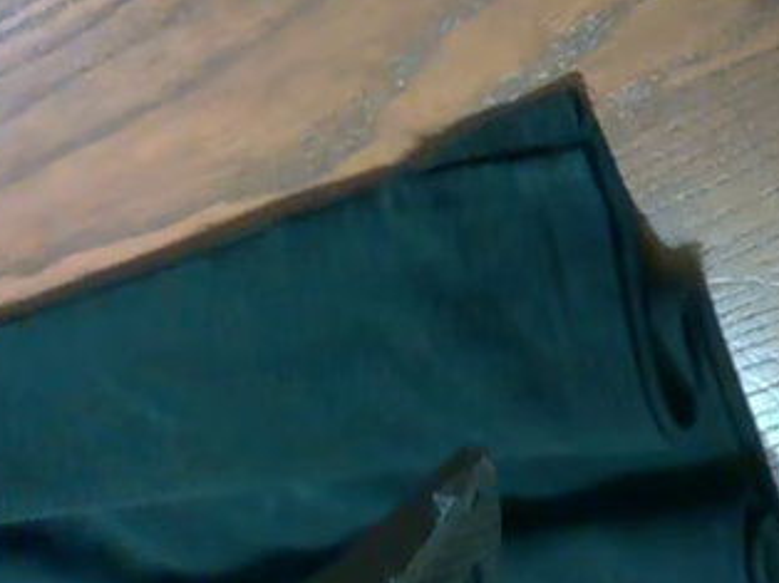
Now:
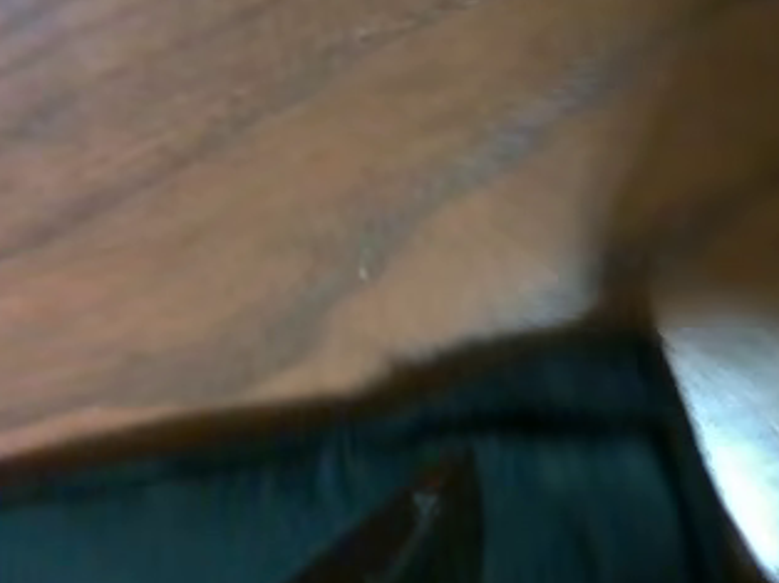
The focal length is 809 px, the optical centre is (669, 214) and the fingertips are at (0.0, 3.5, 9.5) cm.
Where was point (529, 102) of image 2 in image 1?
out of view
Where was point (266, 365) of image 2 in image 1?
[337, 155]
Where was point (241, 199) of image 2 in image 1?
[319, 46]
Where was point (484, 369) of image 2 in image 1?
[480, 130]
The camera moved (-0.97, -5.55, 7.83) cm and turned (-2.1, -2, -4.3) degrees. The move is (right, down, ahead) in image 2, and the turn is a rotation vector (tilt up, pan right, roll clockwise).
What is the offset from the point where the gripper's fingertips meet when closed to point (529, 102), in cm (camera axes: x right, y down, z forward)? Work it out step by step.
Same point in image 1: out of view, so can't triangulate
Estimated depth ≈ 11.8 cm
Right of the camera = (x - centre x) × depth / focal length = (529 - 669) × 11.8 / 809 = -2.0 cm
Down from the camera = (y - centre y) × depth / focal length = (102 - 214) × 11.8 / 809 = -1.6 cm
From the fingertips = (right, down, depth) - fingertips = (-2.0, -1.6, 11.8) - (0.0, 3.5, 9.5) = (-2.0, -5.1, 2.3) cm
Would the fingertips close on that exact spot? no
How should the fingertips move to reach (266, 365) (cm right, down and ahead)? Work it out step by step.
Same point in image 1: (337, 155)
Lens distortion: small
With the camera's turn undone = (337, 155) rotated by (2.1, 2, 4.3) degrees = (375, 103)
Shift in y = 103 - 365 = -262 px
Pixels from centre = 103 - 214 = -111 px
Depth = (focal length × move down - pixels from centre × move ahead) / shift = (809 × (-5.55) - (-111) × 7.83) / (-262) = (-4489.95 - (-869.13)) / (-262) = -3620.82 / (-262) = 13.8 cm
Right of the camera = (x - centre x) × depth / focal length = (266 - 669) × 13.8 / 809 = -6.9 cm
Down from the camera = (y - centre y) × depth / focal length = (365 - 214) × 13.8 / 809 = 2.6 cm
From the fingertips = (right, down, depth) - fingertips = (-6.9, 2.6, 13.8) - (0.0, 3.5, 9.5) = (-6.9, -0.9, 4.3) cm
Would the fingertips close on that exact spot? no
